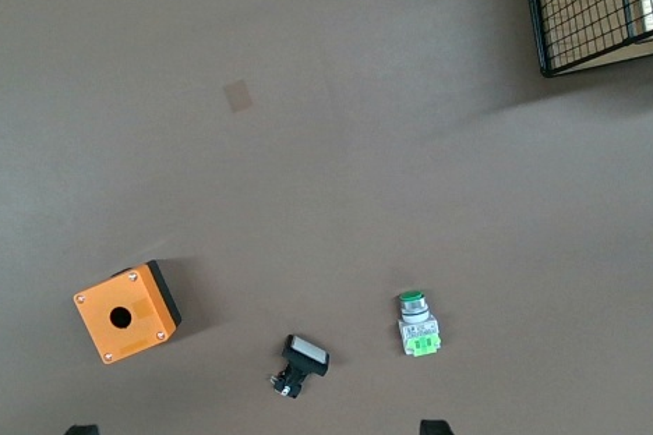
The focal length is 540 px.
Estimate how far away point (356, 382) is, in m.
0.602
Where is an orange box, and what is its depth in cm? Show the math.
Pixel: (130, 314)
Opposite edges: (87, 331), (170, 294)
Size in the image = √((170 - 87)² + (331 - 294)²) = 91 px
Actual size ≈ 8.9 cm
Distance from the camera = focal length · actual size / size in the image = 540 · 8.9 / 91 = 52.8 cm
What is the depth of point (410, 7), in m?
0.555
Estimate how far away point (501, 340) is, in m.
0.595
